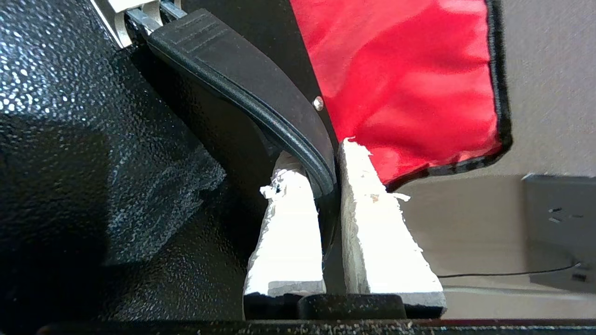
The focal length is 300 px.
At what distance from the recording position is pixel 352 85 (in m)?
0.278

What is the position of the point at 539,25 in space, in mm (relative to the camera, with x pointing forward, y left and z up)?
(208, -168, 100)

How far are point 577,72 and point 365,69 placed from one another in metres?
0.153

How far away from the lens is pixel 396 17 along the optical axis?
243 millimetres

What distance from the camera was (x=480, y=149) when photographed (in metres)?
0.287

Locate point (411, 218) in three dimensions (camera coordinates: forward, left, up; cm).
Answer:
(41.0, -15.3, -7.0)

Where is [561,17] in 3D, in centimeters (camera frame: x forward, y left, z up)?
(20.0, -17.6, 10.1)

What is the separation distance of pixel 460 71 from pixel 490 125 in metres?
0.059

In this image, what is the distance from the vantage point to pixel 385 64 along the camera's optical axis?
0.267 meters

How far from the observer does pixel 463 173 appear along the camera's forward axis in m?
0.320

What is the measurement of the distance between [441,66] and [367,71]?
2.46 inches

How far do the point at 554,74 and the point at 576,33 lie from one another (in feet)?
0.097

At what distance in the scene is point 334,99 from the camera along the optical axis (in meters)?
0.283

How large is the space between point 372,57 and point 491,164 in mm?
159

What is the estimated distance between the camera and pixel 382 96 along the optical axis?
11.11 inches

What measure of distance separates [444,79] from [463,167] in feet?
0.317

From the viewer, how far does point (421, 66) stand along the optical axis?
261 mm

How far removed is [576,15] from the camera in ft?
0.642
